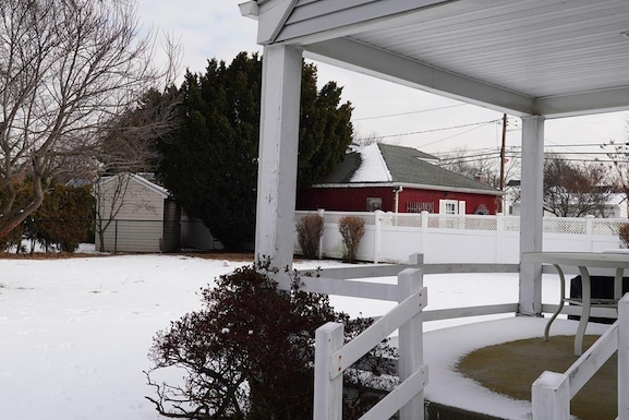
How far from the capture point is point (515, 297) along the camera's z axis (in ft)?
40.0

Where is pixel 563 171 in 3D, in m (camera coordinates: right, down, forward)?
(13.16, -2.04, 36.15)

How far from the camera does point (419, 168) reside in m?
24.0

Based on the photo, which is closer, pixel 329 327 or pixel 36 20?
pixel 329 327

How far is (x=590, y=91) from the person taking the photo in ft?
21.0

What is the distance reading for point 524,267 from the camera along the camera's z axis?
6.68m

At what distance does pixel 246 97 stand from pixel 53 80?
8722 mm

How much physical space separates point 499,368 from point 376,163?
18.4 metres

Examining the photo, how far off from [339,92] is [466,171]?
2571 centimetres

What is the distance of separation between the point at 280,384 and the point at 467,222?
14.6 metres

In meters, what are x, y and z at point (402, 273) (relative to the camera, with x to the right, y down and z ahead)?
(0.46, 0.33, 3.56)

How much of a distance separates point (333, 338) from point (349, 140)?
761 inches

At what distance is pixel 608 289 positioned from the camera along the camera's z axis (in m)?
6.75

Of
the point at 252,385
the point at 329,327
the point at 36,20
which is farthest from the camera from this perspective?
the point at 36,20

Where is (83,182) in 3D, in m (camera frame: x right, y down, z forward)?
(-8.04, -0.96, 23.53)

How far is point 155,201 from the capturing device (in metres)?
21.8

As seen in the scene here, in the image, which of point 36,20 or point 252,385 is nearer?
point 252,385

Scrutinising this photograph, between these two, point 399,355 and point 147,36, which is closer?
point 399,355

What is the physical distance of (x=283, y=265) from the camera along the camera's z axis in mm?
4463

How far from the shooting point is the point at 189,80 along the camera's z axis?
20256mm

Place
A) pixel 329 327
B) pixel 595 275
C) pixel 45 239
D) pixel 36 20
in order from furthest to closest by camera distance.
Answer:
pixel 45 239
pixel 36 20
pixel 595 275
pixel 329 327

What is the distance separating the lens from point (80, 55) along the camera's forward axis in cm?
1181

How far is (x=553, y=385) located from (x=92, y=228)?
20226 mm
